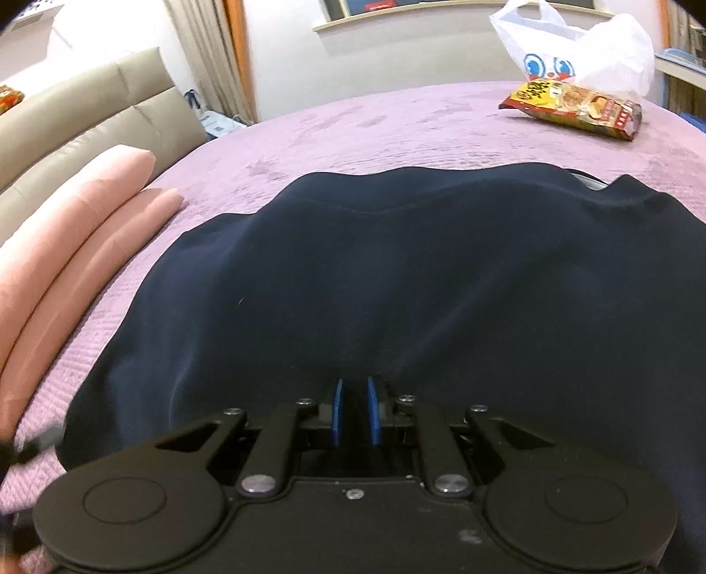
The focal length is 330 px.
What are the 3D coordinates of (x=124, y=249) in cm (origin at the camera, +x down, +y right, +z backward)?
(-10.5, -41.4, -47.2)

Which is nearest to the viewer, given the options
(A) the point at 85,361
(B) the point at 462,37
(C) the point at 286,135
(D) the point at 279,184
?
(A) the point at 85,361

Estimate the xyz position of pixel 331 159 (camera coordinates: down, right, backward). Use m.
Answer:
(-0.260, -0.044, -0.532)

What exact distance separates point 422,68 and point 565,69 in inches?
43.02

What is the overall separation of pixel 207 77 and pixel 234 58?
19.9cm

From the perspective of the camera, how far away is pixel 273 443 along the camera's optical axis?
0.072 meters

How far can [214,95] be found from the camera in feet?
4.930

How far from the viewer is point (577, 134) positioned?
0.410 meters

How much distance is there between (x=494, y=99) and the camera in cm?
65.0

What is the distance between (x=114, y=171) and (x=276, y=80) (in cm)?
148.2

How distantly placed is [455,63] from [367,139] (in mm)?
1256

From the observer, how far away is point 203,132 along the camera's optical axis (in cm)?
127.0

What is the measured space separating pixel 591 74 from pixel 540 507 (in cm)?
76.6

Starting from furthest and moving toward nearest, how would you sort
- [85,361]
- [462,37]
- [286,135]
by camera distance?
[462,37], [286,135], [85,361]

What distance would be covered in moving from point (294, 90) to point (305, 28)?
38.9 cm

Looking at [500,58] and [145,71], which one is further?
[500,58]

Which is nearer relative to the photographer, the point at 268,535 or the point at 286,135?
the point at 268,535

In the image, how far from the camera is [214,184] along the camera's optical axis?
64.4 centimetres

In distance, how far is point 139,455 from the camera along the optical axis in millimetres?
57

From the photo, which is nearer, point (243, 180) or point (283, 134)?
point (243, 180)

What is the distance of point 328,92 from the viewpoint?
1.524m

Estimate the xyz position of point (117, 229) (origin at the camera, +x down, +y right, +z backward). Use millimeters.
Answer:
(-144, -436, -470)

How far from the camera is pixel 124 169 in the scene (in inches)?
18.67
